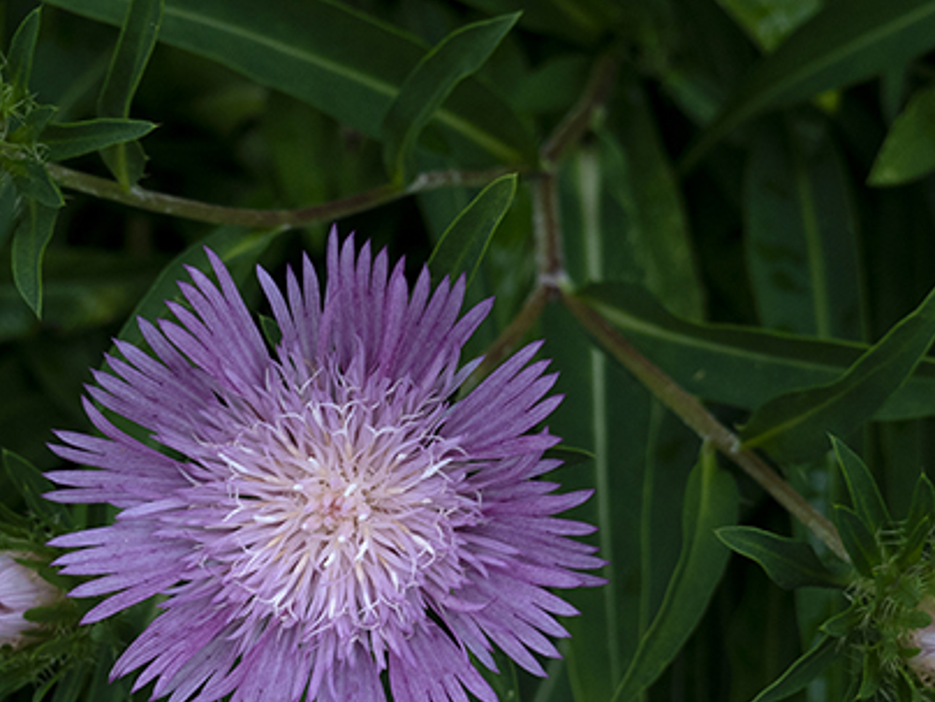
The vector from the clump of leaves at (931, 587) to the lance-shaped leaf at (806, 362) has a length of 1.7 inches.
